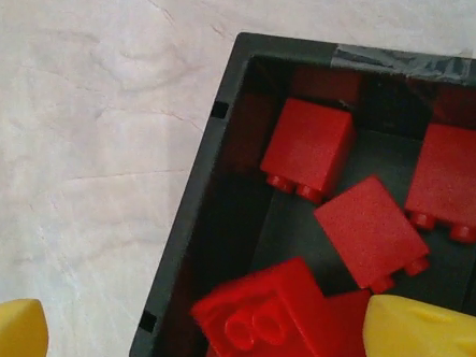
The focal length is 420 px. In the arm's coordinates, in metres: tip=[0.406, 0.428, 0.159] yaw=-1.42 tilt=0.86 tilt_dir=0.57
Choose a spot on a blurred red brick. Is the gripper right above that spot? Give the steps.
Blurred red brick: pixel (261, 322)
Spot straight below the gripper: (278, 309)
Error right in the picture ≈ -0.008 m
Error up in the picture ≈ -0.005 m
Picture right, in the arm's axes = (cos(yaw), sin(yaw)) = (cos(-1.42), sin(-1.42)) = (0.150, -0.989)
Picture up, in the arm's axes = (-sin(yaw), cos(yaw)) = (0.989, 0.150)
Move = error right × picture right + error up × picture up = -0.008 × (0.150, -0.989) + (-0.005) × (0.989, 0.150) = (-0.006, 0.007) m
New position = tip + move = (0.406, 0.428) + (-0.006, 0.007) = (0.400, 0.435) m
Length of the move = √((-0.006)² + 0.007²) = 0.009 m
Lined up (within 0.02 m)? 0.009 < 0.02, so yes
